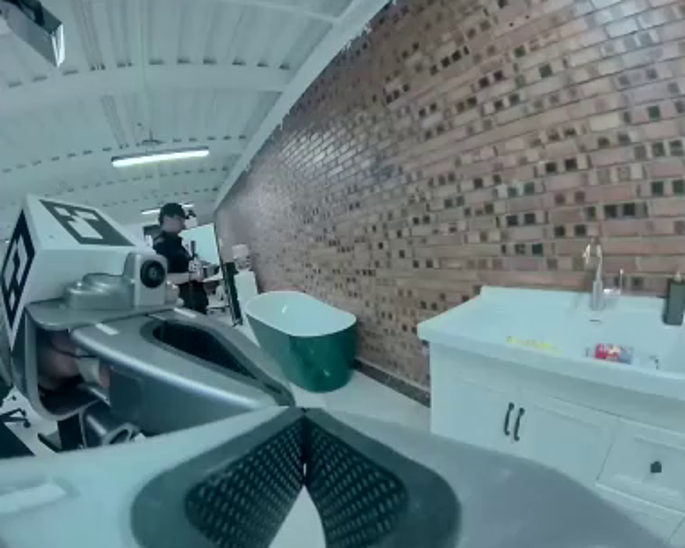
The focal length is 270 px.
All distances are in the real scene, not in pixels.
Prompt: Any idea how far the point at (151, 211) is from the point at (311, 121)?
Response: It comes to 4.83 meters.

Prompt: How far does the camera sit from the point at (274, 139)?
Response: About 2.73 meters.

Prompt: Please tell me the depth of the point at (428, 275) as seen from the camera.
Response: That's 1.51 meters.

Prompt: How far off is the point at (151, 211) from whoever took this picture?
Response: 4.97 meters, roughly.

